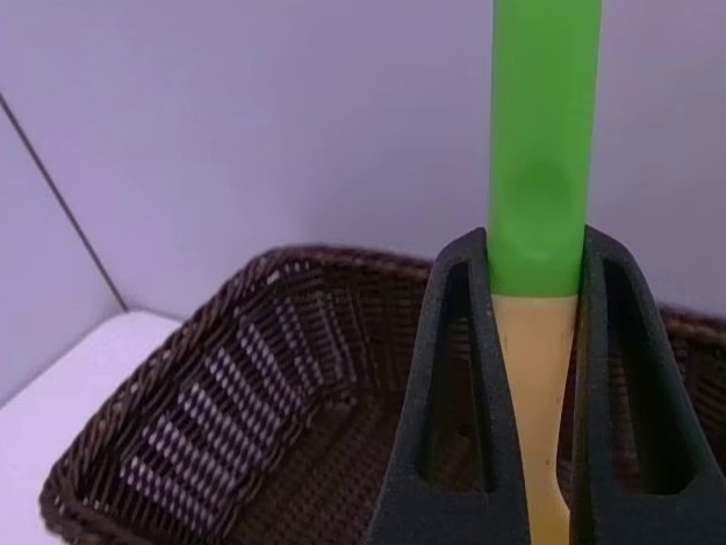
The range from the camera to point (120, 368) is 59 centimeters.
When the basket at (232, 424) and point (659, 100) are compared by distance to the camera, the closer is point (659, 100).
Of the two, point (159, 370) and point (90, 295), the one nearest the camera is point (159, 370).
